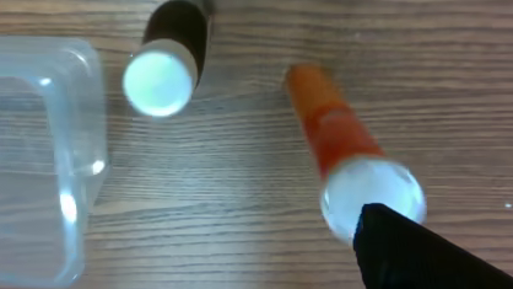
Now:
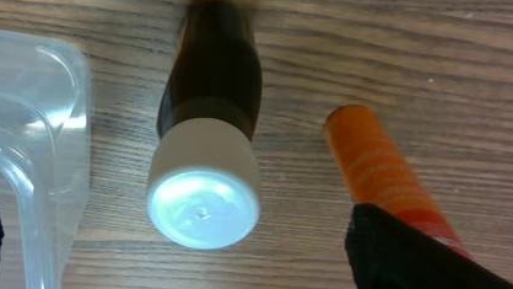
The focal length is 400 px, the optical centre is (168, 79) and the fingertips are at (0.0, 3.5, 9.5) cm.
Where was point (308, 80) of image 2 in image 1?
[263, 47]
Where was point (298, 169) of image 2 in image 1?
[272, 124]
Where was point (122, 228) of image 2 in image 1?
[139, 197]
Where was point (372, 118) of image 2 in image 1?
[316, 69]
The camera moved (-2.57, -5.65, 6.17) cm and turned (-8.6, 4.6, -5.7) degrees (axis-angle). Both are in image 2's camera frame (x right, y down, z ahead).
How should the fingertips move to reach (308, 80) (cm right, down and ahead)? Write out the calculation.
Match in image 1: (263, 47)
Lens distortion: small
Corrected for the turn = (263, 47) rotated by (8.6, -4.6, 5.7) degrees = (237, -5)
Disparity in y = -5 − 80 = -85 px
Pixels from centre = -5 − 79 = -84 px
Depth = (focal length × move down − pixels from centre × move ahead) / disparity = (400 × (-5.65) − (-84) × 6.17) / (-85) = (-2260 − (-518.28)) / (-85) = -1741.72 / (-85) = 20.5 cm
Right of the camera = (x − centre x) × depth / focal length = (308 − 168) × 20.5 / 400 = 7.2 cm
Down from the camera = (y − centre y) × depth / focal length = (80 − 79) × 20.5 / 400 = 0.1 cm
From the fingertips = (right, down, depth) − fingertips = (7.2, 0.1, 20.5) − (0.0, 3.5, 9.5) = (7.2, -3.4, 11.0) cm
Between the fingers? no
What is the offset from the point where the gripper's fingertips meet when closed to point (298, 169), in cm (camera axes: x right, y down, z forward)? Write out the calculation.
Match in image 1: (272, 124)
Lens distortion: small
Corrected for the turn = (272, 124) rotated by (8.6, -4.6, 5.7) degrees = (236, 72)
Disparity in y = 72 − 169 = -97 px
Pixels from centre = 72 − 79 = -7 px
Depth = (focal length × move down − pixels from centre × move ahead) / disparity = (400 × (-5.65) − (-7) × 6.17) / (-97) = (-2260 − (-43.19)) / (-97) = -2216.81 / (-97) = 22.9 cm
Right of the camera = (x − centre x) × depth / focal length = (298 − 168) × 22.9 / 400 = 7.4 cm
Down from the camera = (y − centre y) × depth / focal length = (169 − 79) × 22.9 / 400 = 5.2 cm
From the fingertips = (right, down, depth) − fingertips = (7.4, 5.2, 22.9) − (0.0, 3.5, 9.5) = (7.4, 1.7, 13.4) cm
Between the fingers? no
